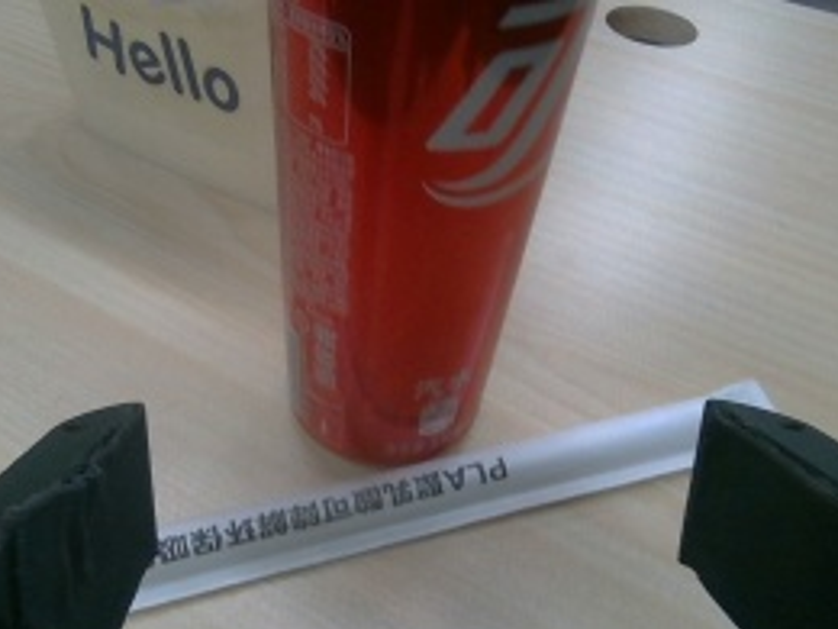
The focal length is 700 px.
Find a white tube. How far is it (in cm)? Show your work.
Location: (227, 549)
Edges: (410, 469), (427, 534)
Size in the image = √((427 - 410)² + (534 - 469)²) = 67 px
True size ≈ 1.8 cm
Distance from the camera = focal length · true size / size in the image = 700 · 1.8 / 67 = 18.8 cm
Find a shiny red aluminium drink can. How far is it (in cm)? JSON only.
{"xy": [423, 85], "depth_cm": 11.2}
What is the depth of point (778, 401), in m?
0.221
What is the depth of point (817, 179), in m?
0.297
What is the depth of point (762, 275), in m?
0.257
